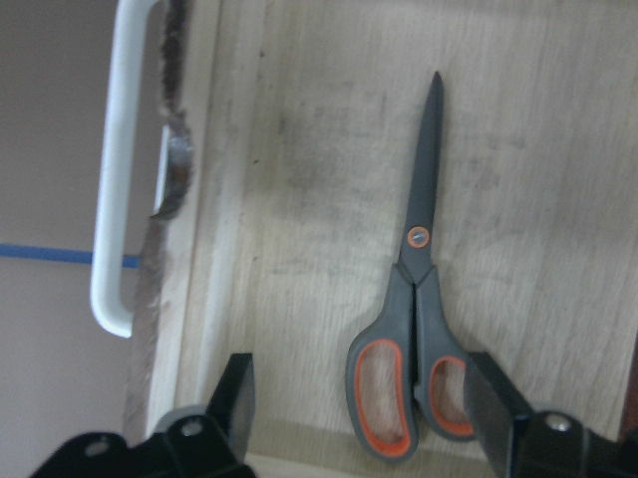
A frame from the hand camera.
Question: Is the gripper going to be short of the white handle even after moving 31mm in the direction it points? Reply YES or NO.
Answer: YES.

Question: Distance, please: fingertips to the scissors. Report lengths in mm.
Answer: 64mm.

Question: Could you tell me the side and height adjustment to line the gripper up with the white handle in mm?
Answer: 108mm left, 16mm up.

